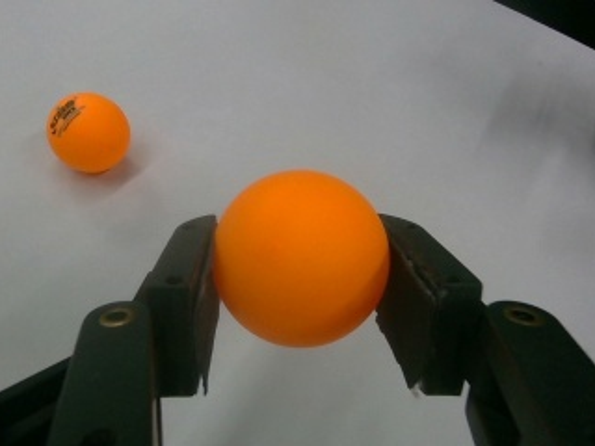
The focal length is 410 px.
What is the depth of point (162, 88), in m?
0.268
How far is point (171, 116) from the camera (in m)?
0.255
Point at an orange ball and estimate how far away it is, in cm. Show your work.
Position in the image: (88, 127)
Opposite edges: (88, 93), (88, 171)
Apparent span = 171 − 93 = 78 px
Actual span ≈ 3.8 cm
Depth = focal length × actual span / apparent span = 410 × 3.8 / 78 = 20.0 cm
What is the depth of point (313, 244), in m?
0.069
